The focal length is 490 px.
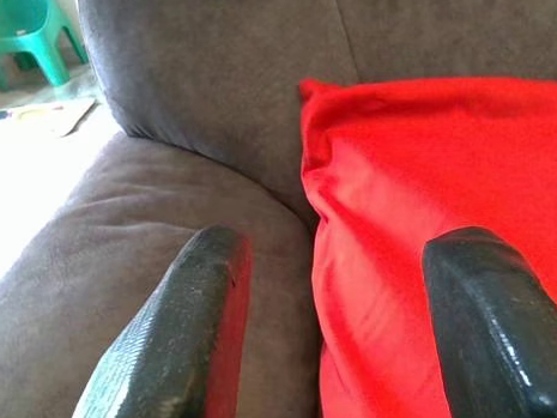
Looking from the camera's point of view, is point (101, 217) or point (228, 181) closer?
point (101, 217)

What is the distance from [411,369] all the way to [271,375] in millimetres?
117

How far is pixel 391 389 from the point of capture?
275 mm

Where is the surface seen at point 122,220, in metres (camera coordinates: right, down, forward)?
(-0.139, 0.011, 0.443)

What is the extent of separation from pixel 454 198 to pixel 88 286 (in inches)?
11.37

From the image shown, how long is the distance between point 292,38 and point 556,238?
30.5 cm

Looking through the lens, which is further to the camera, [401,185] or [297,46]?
[297,46]

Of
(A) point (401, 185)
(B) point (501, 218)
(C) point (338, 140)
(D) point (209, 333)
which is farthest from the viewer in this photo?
(C) point (338, 140)

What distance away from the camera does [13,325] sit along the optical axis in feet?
1.129

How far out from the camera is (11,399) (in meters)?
0.289

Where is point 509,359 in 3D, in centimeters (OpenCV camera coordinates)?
(2.9, 1.9, 5.9)

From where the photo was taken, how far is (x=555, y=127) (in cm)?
43.7

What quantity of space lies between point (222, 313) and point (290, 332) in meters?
0.347

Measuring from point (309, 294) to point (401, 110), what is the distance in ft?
0.650

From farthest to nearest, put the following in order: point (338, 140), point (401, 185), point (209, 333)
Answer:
point (338, 140) > point (401, 185) > point (209, 333)

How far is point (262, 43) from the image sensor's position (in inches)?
19.26

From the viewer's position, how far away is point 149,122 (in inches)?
21.37

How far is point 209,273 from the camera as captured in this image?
0.251 ft

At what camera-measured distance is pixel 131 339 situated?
65 millimetres

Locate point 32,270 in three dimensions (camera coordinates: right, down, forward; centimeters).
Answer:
(-19.7, 4.9, 40.0)

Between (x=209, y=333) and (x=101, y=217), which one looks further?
(x=101, y=217)

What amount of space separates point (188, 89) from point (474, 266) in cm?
46.7

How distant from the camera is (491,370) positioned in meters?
0.063
